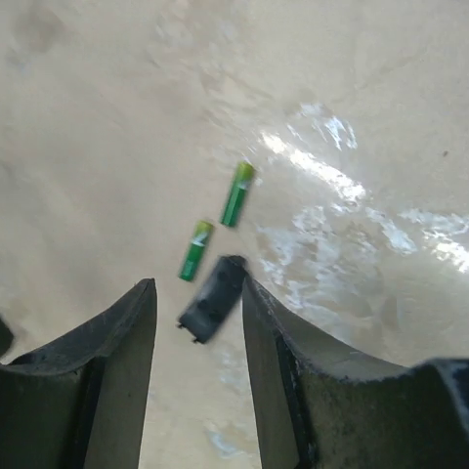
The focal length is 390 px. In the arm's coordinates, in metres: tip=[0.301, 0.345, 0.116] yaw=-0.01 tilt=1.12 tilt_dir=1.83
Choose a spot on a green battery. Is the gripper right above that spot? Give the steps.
Green battery: at (203, 232)
Where the gripper would land: (281, 294)
Error right in the image ≈ -0.050 m
Error up in the image ≈ 0.042 m
Image right, in the arm's axes = (cos(yaw), sin(yaw)) = (cos(-0.01), sin(-0.01)) = (1.000, -0.010)
Image up, in the arm's axes = (-sin(yaw), cos(yaw)) = (0.010, 1.000)
Move = error right × image right + error up × image up = -0.050 × (1.000, -0.010) + 0.042 × (0.010, 1.000) = (-0.050, 0.043) m
Target = tip + move = (0.301, 0.345) + (-0.050, 0.043) = (0.251, 0.388) m
Distance to move = √((-0.050)² + 0.043²) = 0.066 m
Lined up (within 0.02 m)? 0.066 ≥ 0.02, so no
